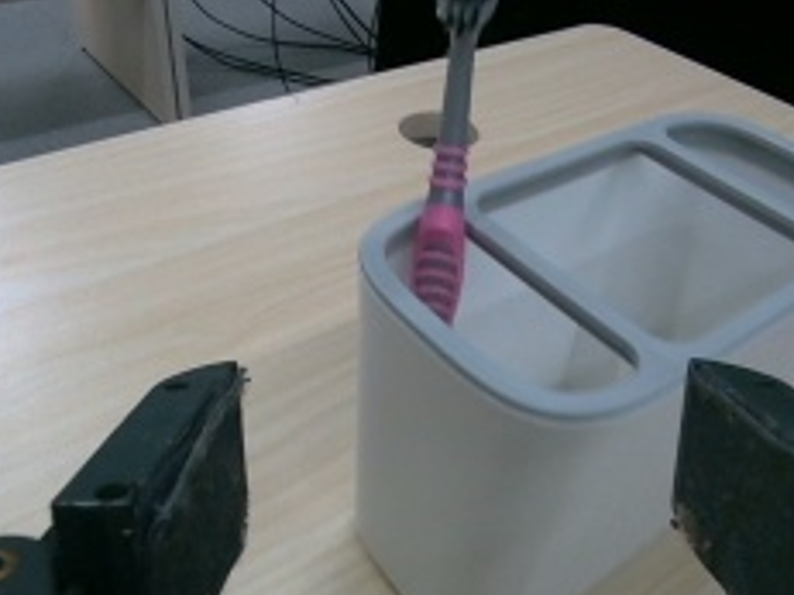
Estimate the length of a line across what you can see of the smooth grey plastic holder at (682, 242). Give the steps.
Physical span ≈ 17.8 cm
Opposite edges: (371, 553), (738, 121)
Apparent span = √((738 - 371)² + (553 - 121)²) = 567 px
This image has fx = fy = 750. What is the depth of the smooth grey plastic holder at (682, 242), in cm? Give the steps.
Distance from the camera = focal length × physical span / apparent span = 750 × 17.8 / 567 = 23.5 cm
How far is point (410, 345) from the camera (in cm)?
16.0
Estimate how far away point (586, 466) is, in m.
0.153
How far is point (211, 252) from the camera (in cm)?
35.0
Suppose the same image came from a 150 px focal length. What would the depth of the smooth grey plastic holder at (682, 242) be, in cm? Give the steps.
Distance from the camera = focal length × physical span / apparent span = 150 × 17.8 / 567 = 4.7 cm
